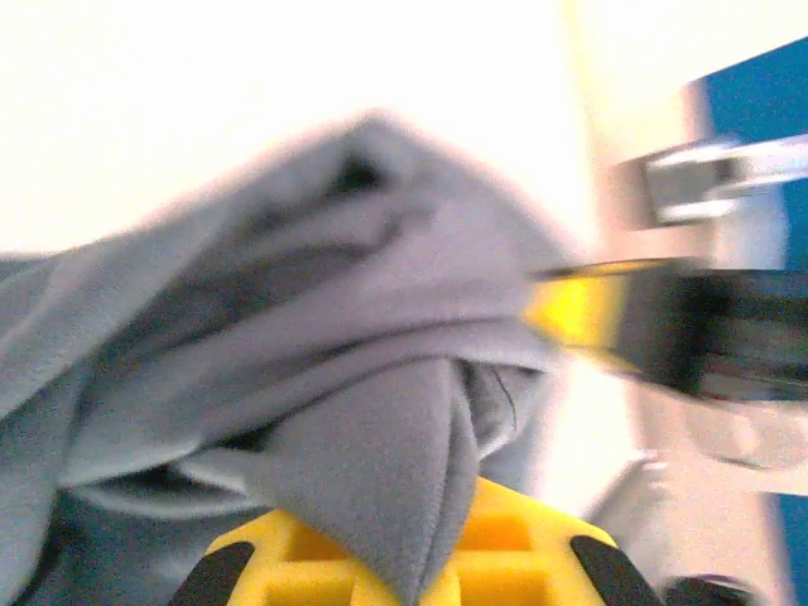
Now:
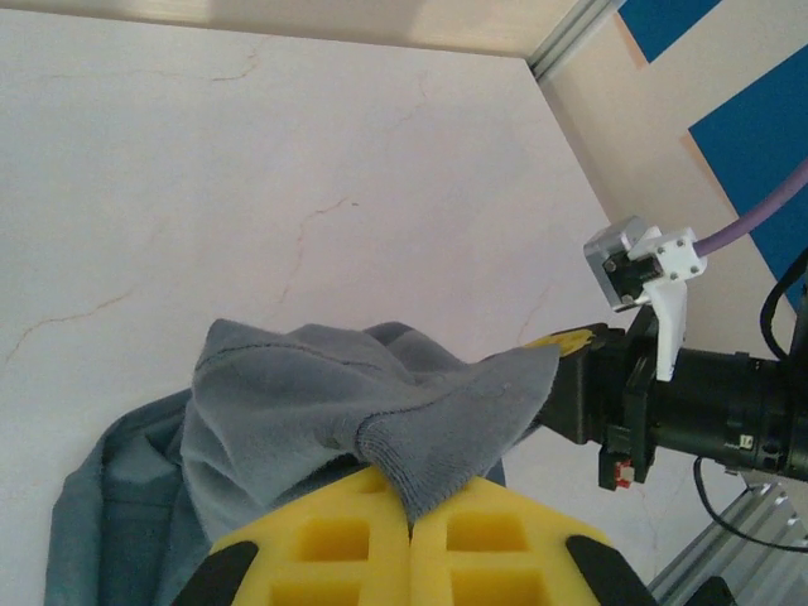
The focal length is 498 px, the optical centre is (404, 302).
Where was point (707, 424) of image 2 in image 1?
moved
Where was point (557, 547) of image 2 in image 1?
on the gripper
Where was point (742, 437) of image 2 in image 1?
moved
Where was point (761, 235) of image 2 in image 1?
hidden
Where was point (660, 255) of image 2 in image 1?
moved
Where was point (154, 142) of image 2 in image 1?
out of view
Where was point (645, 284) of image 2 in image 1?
moved
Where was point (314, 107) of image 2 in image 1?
out of view
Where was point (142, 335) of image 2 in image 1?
out of view
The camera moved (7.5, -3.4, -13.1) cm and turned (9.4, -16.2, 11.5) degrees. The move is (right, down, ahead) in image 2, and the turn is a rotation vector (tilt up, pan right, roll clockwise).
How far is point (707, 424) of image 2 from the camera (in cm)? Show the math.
In image 1: it moved, so can't triangulate
Estimated depth ≈ 24.3 cm
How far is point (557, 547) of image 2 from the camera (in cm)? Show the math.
In image 1: it moves with the camera, so can't triangulate
Estimated depth ≈ 6.1 cm
